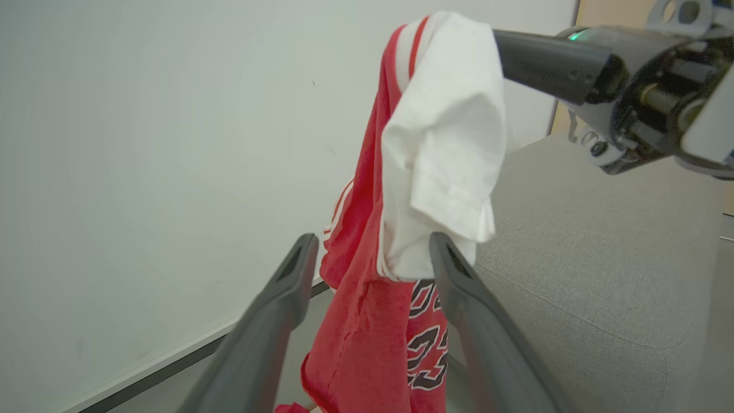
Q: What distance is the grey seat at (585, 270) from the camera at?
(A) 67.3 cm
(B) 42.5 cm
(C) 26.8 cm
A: B
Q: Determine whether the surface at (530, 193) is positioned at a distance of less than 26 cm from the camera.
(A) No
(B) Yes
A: A
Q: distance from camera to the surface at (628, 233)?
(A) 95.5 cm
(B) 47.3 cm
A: B
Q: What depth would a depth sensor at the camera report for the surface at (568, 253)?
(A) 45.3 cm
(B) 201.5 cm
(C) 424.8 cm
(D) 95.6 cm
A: A
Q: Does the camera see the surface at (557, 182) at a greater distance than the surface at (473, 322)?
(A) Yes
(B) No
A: A
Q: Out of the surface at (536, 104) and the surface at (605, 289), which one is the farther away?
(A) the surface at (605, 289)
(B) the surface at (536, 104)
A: B
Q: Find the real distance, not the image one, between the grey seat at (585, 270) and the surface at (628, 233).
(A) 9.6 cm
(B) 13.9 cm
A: B
